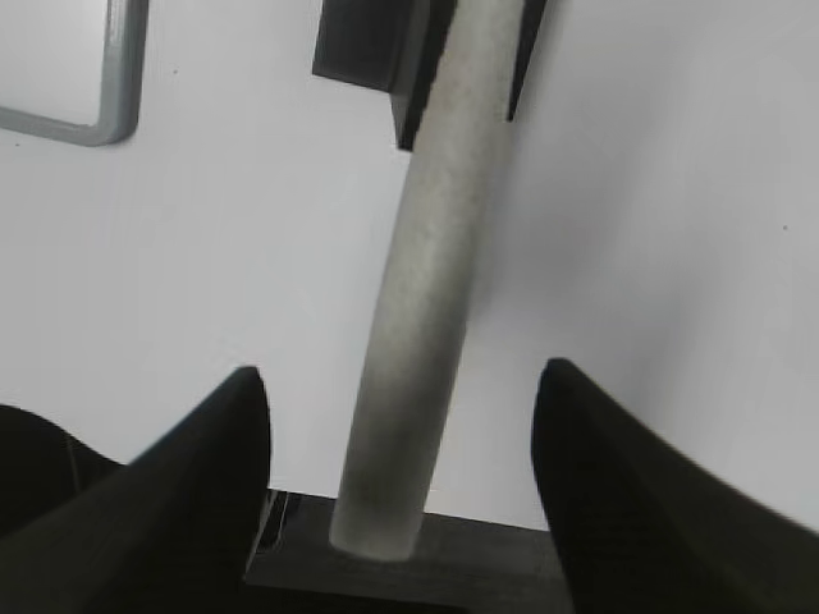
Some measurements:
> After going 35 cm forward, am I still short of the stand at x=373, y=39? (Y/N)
N.
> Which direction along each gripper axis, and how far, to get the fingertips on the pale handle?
Right by 0.4 cm, up by 2.7 cm and forward by 0.1 cm.
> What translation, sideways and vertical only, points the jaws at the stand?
Left by 0.9 cm and up by 6.0 cm.
